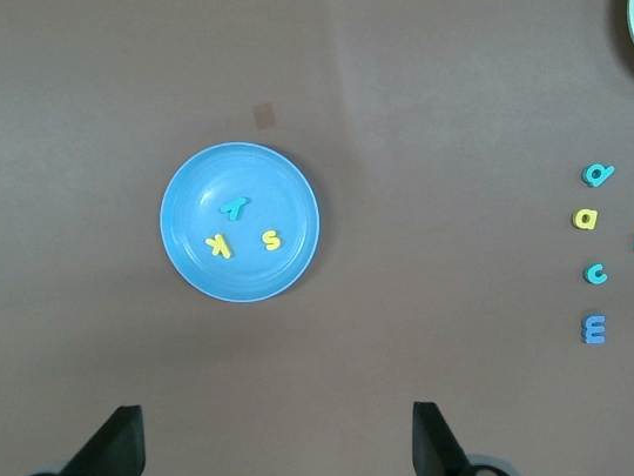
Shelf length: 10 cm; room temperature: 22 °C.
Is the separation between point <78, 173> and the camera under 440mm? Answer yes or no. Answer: No.
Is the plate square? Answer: No, the plate is round.
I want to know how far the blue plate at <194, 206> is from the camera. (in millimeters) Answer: 576mm.
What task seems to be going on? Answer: Sorting or moving toy letters, perhaps onto a plate.
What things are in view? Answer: A blue plate, several colorful toy letters, dark gripper fingers and part of a pale object at the top right corner, all over a grayish-brown surface.
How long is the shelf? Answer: 10 cm.
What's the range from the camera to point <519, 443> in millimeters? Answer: 615mm.
